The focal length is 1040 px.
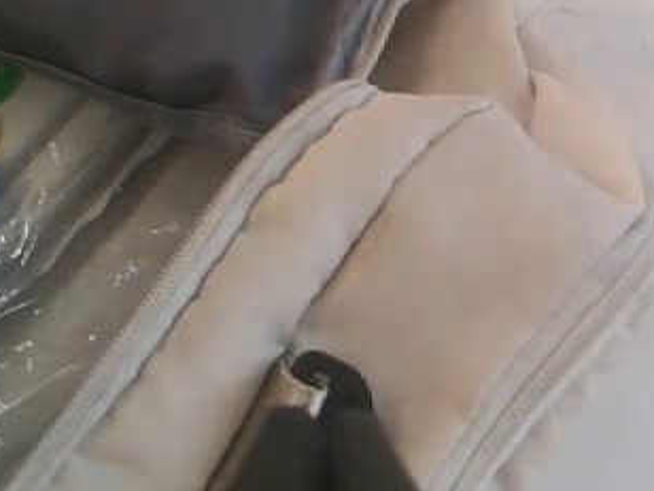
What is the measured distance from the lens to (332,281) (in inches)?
9.84

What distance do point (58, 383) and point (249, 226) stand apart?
3.51 inches

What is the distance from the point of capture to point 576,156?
0.27m

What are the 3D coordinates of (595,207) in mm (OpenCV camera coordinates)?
(65, -9, 253)

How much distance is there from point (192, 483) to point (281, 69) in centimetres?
12.0

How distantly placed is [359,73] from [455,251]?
0.250 ft

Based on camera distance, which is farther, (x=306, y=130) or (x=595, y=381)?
(x=595, y=381)

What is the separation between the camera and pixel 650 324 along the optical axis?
388 millimetres

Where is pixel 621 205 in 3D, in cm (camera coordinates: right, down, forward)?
(7.3, -1.0, 25.9)

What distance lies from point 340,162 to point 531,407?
0.07 meters

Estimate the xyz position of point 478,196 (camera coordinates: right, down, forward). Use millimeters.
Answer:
(36, -12, 245)

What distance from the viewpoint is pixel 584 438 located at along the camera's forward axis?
371 mm

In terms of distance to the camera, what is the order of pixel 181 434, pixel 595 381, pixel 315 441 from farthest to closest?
pixel 595 381, pixel 181 434, pixel 315 441

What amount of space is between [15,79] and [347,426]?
0.841 ft

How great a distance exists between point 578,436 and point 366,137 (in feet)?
0.57

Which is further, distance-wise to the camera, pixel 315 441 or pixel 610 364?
pixel 610 364

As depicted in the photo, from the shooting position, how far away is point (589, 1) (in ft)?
1.44

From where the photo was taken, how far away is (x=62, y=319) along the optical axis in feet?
1.01

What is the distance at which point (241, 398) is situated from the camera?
0.798ft

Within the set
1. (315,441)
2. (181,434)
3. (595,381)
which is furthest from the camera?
(595,381)

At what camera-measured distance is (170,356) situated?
9.27 inches

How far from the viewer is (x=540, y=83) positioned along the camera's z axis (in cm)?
30.6

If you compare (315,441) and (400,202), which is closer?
(315,441)
